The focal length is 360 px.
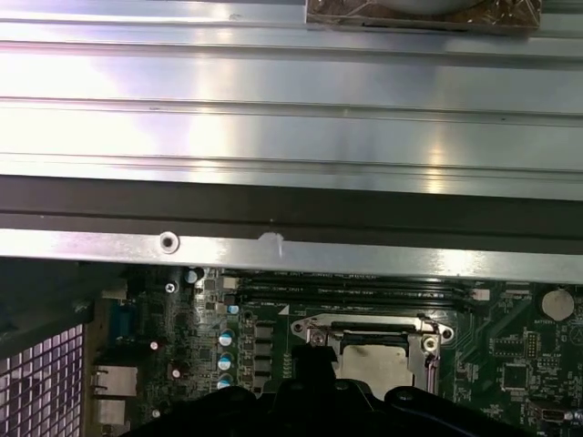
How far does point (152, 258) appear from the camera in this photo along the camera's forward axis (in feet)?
0.267

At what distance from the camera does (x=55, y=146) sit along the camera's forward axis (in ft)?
0.803

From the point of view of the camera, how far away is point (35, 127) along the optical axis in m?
0.243

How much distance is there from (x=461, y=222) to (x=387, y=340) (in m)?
0.167

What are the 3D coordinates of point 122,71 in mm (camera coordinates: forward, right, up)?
(254, -120, 108)

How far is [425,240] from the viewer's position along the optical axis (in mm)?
80

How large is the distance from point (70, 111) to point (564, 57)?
34.8cm

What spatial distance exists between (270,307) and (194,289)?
0.165ft

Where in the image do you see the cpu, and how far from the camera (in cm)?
(373,365), 22.3 cm

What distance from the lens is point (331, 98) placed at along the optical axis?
0.257 meters

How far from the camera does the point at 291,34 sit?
0.257 m

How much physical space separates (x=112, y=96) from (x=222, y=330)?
0.180m

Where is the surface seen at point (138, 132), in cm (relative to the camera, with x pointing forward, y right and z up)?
(25.6, -10.9, 6.5)

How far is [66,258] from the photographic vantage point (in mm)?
82

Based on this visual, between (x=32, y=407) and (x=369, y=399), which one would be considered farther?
(x=32, y=407)

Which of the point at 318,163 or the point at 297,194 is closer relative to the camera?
the point at 297,194

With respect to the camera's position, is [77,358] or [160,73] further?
[160,73]

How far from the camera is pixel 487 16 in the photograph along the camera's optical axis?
246 mm
